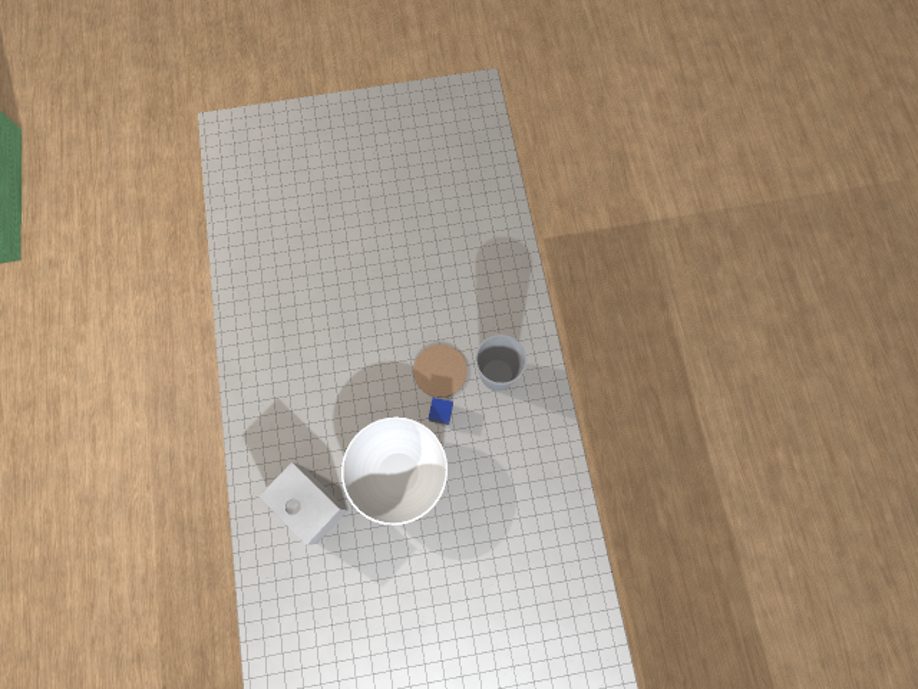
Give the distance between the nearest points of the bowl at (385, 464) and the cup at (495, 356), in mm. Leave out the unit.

116

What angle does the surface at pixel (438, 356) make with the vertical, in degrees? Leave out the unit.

90

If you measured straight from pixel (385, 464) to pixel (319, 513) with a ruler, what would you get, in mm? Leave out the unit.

141

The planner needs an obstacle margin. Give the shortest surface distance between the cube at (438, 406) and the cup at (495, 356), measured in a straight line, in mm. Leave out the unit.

59

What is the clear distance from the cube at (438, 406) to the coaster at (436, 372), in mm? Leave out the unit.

8

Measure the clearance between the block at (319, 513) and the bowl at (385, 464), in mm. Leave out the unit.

17

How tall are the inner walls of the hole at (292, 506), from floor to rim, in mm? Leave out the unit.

7

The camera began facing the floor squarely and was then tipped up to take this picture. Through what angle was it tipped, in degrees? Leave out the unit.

16

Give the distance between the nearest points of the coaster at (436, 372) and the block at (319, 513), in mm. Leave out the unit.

225

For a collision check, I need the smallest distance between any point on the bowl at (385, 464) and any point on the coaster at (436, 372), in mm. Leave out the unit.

74

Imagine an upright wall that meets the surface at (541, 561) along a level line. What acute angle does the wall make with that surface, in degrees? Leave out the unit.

90

